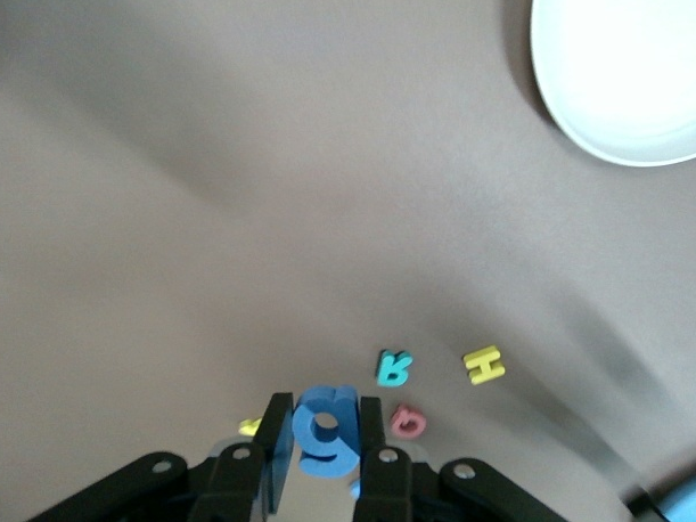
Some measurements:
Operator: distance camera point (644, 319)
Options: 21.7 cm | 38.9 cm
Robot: 38.9 cm
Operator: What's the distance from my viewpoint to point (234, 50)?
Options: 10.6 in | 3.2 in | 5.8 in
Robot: 10.6 in
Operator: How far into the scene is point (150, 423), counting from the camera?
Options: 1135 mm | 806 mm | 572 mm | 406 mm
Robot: 406 mm
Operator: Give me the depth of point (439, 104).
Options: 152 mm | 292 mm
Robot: 292 mm
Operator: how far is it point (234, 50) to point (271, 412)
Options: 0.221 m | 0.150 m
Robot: 0.221 m
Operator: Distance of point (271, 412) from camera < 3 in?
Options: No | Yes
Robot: No
